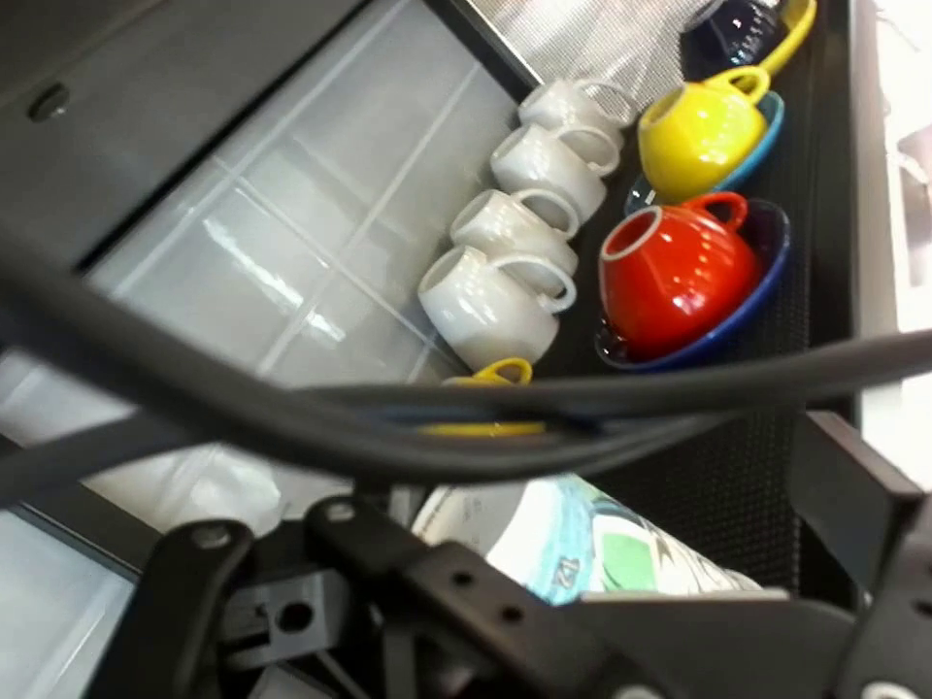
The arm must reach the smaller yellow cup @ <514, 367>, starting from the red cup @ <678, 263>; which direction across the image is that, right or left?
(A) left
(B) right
A
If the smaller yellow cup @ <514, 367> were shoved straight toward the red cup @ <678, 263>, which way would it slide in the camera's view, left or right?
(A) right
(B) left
A
